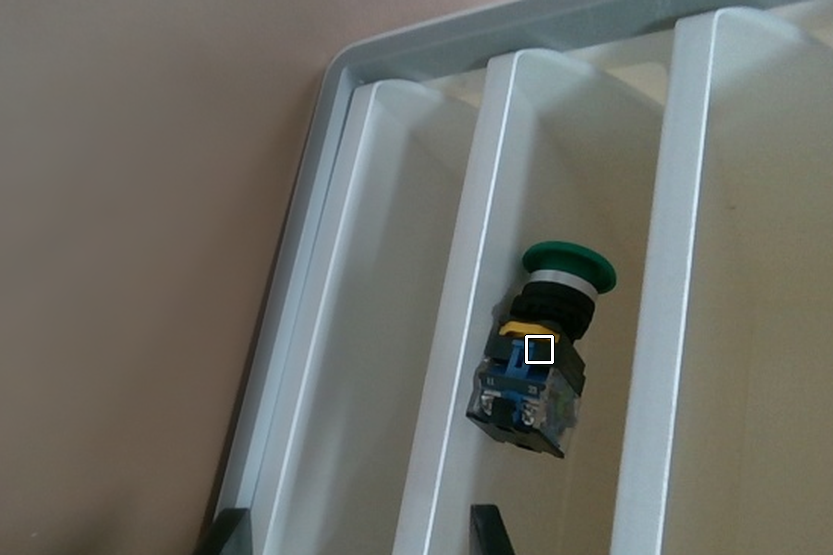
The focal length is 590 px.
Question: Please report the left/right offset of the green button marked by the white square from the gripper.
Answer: 6.1 centimeters to the right

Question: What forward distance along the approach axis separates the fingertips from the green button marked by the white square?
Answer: 5.2 centimeters

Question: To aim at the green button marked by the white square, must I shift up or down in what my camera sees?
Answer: Up

